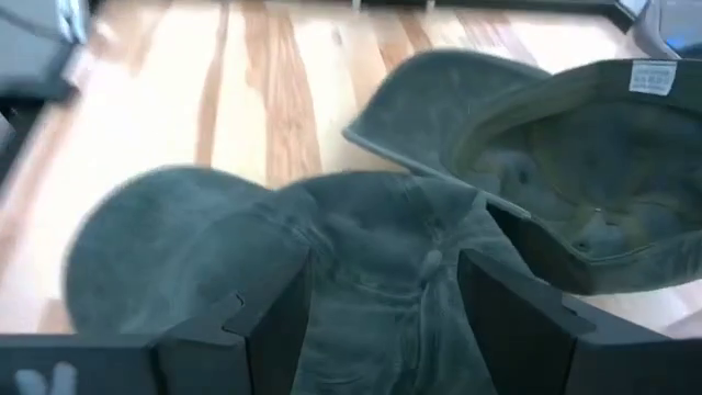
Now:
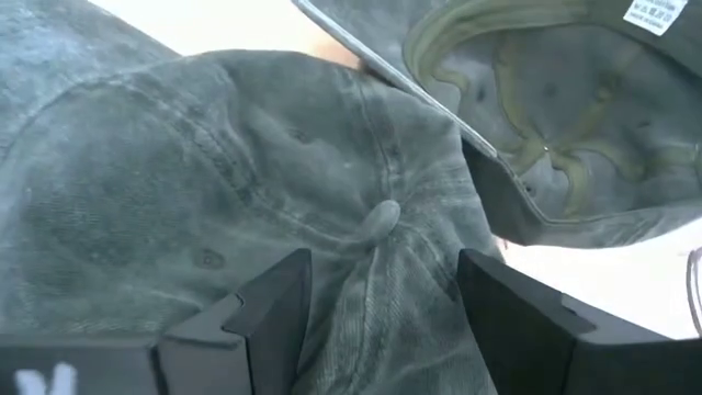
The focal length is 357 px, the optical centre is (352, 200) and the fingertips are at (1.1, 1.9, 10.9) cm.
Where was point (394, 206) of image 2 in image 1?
[436, 253]
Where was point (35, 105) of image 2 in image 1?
[196, 233]
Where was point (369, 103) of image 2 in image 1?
[411, 193]
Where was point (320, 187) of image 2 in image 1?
[385, 261]
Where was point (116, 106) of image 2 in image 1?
[244, 224]
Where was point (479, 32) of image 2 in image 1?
[505, 129]
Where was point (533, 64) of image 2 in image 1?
[565, 143]
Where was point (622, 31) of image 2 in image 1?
[638, 100]
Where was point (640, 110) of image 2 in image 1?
[682, 158]
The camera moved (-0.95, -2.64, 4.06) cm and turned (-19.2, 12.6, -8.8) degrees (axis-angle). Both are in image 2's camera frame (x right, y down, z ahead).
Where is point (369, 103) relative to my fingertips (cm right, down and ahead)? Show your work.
Match in image 1: (411, 193)
Lens distortion: small
With the camera's turn undone = (411, 193) rotated by (19.2, -12.6, 8.8) degrees = (343, 72)
Disparity in y = 72 − 103 = -31 px
Pixels from centre = 72 − 200 = -128 px
Depth = (focal length × move down − pixels from centre × move ahead) / disparity = (357 × (-2.64) − (-128) × 4.06) / (-31) = (-942.48 − (-519.68)) / (-31) = -422.8 / (-31) = 13.6 cm
Right of the camera = (x − centre x) × depth / focal length = (369 − 352) × 13.6 / 357 = 0.6 cm
Down from the camera = (y − centre y) × depth / focal length = (103 − 200) × 13.6 / 357 = -3.7 cm
From the fingertips = (right, down, depth) − fingertips = (0.6, -3.7, 13.6) − (1.1, 1.9, 10.9) = (-0.5, -5.6, 2.7) cm
Between the fingers? no
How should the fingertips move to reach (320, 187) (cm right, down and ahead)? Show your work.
Match in image 1: (385, 261)
Lens distortion: small
With the camera's turn undone = (385, 261) rotated by (19.2, -12.6, 8.8) degrees = (305, 138)
Disparity in y = 138 − 187 = -49 px
Pixels from centre = 138 − 200 = -62 px
Depth = (focal length × move down − pixels from centre × move ahead) / disparity = (357 × (-2.64) − (-62) × 4.06) / (-49) = (-942.48 − (-251.72)) / (-49) = -690.76 / (-49) = 14.1 cm
Right of the camera = (x − centre x) × depth / focal length = (320 − 352) × 14.1 / 357 = -1.3 cm
Down from the camera = (y − centre y) × depth / focal length = (187 − 200) × 14.1 / 357 = -0.5 cm
From the fingertips = (right, down, depth) − fingertips = (-1.3, -0.5, 14.1) − (1.1, 1.9, 10.9) = (-2.4, -2.4, 3.2) cm
Between the fingers? no
